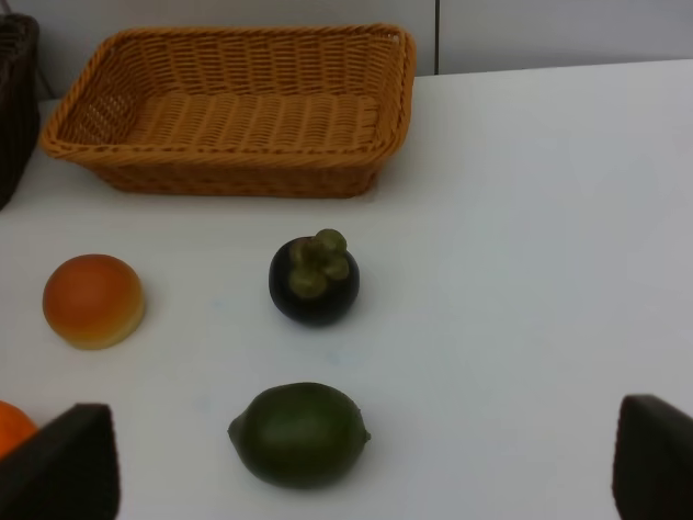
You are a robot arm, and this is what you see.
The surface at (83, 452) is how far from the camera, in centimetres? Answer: Around 10.6 centimetres.
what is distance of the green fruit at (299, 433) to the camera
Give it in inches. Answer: Around 14.2 inches.
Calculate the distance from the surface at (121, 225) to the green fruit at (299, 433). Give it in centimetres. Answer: Around 28.4 centimetres.
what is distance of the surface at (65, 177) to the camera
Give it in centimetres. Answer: Around 60.8 centimetres.
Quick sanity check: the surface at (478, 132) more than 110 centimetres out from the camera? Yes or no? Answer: No.
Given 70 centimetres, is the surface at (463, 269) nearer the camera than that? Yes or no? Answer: Yes.
